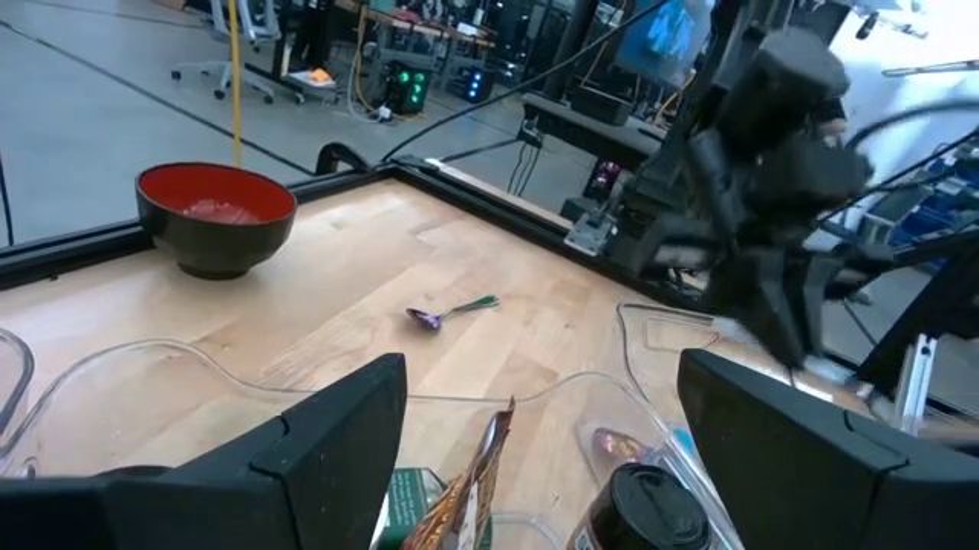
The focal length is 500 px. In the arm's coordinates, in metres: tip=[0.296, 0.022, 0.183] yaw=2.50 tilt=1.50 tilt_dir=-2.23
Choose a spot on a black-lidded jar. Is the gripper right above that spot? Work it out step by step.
Black-lidded jar: at (647, 517)
Spot straight below the gripper: below the picture
Gap right in the picture ≈ 0.083 m
Gap up in the picture ≈ 0.049 m
Picture right, in the arm's axes = (cos(yaw), sin(yaw)) = (cos(2.50), sin(2.50)) = (-0.801, 0.598)
Picture up, in the arm's axes = (-sin(yaw), cos(yaw)) = (-0.598, -0.801)
Move = gap right * picture right + gap up * picture up = 0.083 * (-0.801, 0.598) + 0.049 * (-0.598, -0.801) = (-0.096, 0.010) m
New position = tip + move = (0.296, 0.022) + (-0.096, 0.010) = (0.200, 0.032) m
Length of the move = sqrt((-0.096)^2 + 0.010^2) = 0.097 m
Lined up (within 0.02 m)? 0.097 >= 0.02, so no
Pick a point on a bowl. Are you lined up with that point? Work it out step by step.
Bowl: at (216, 245)
Spot straight below the gripper: below the picture
Gap right in the picture ≈ -0.180 m
Gap up in the picture ≈ 0.248 m
Picture right, in the arm's axes = (cos(yaw), sin(yaw)) = (cos(2.50), sin(2.50)) = (-0.801, 0.598)
Picture up, in the arm's axes = (-sin(yaw), cos(yaw)) = (-0.598, -0.801)
Move = gap right * picture right + gap up * picture up = -0.180 * (-0.801, 0.598) + 0.248 * (-0.598, -0.801) = (-0.004, -0.306) m
New position = tip + move = (0.296, 0.022) + (-0.004, -0.306) = (0.292, -0.284) m
Length of the move = sqrt((-0.004)^2 + (-0.306)^2) = 0.306 m
Lined up (within 0.02 m)? 0.306 >= 0.02, so no
